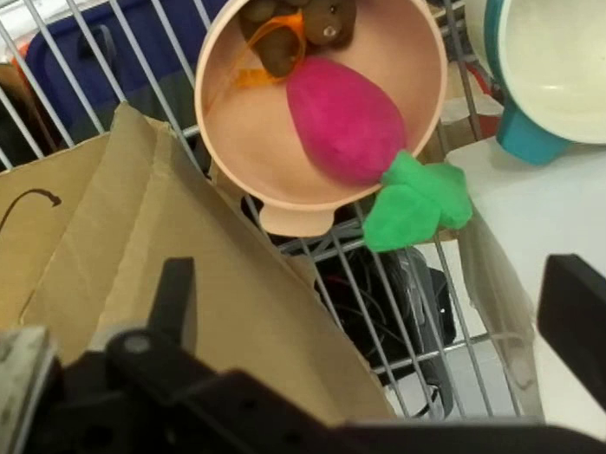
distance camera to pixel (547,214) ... 31.2cm
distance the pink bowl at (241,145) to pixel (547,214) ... 15.2cm
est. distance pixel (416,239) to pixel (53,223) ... 16.5cm
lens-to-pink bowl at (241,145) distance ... 32.5cm
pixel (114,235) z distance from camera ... 25.2cm
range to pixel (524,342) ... 29.2cm
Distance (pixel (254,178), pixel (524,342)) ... 14.7cm
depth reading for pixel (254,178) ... 31.9cm
